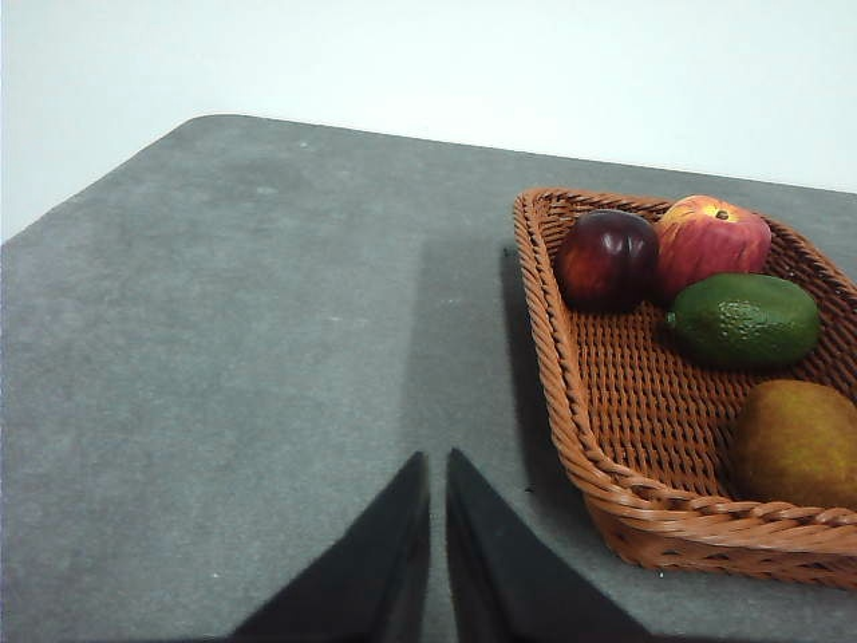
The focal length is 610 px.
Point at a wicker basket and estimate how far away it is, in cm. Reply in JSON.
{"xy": [591, 441], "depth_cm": 21.4}
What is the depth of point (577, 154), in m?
0.718
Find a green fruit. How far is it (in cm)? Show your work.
Position in the image: (745, 319)
Edges: (742, 273), (742, 370)
Span in pixels = 370 - 273 = 97 px
True span ≈ 5.4 cm
Distance = focal length · true span / span in pixels = 610 · 5.4 / 97 = 34.0 cm
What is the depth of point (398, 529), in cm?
9.0
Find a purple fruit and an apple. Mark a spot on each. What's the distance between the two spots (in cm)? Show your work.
Purple fruit: at (607, 257), depth ≈ 36.6 cm
Apple: at (711, 239), depth ≈ 36.6 cm
Difference across the image ≈ 6.3 cm
Depth difference = 36.6 - 36.6 = 0.0 cm
Straight-line distance = √(difference across the image² + depth difference²) = √(6.3² + 0.0²) = 6.3 cm
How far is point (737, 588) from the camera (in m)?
0.243
